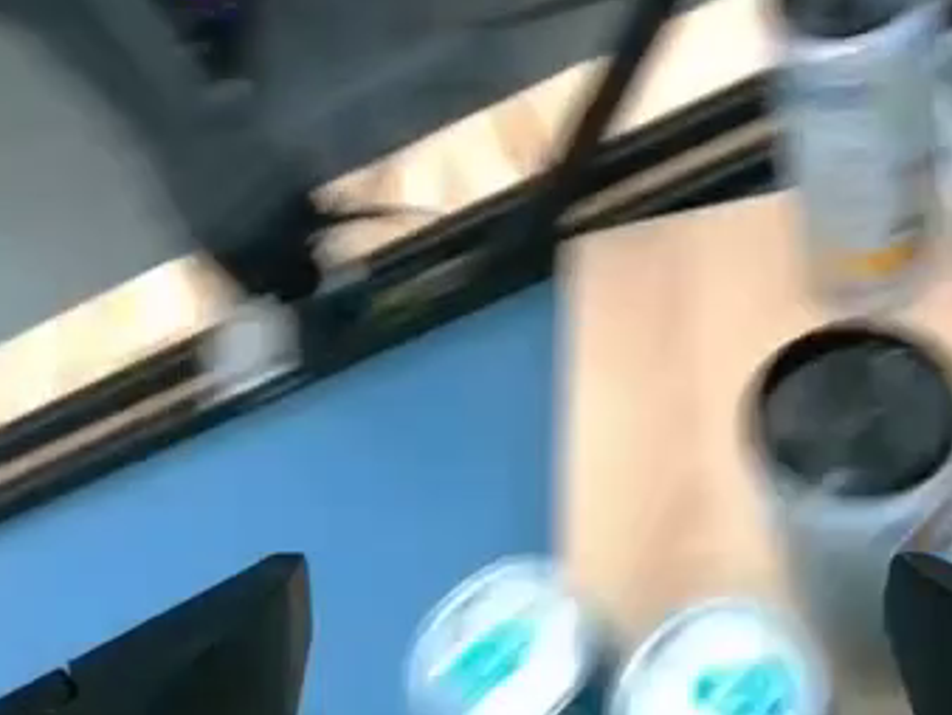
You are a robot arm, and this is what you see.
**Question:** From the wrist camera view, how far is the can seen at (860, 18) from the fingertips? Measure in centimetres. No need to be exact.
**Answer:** around 31 centimetres

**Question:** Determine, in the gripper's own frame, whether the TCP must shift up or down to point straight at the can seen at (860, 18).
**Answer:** up

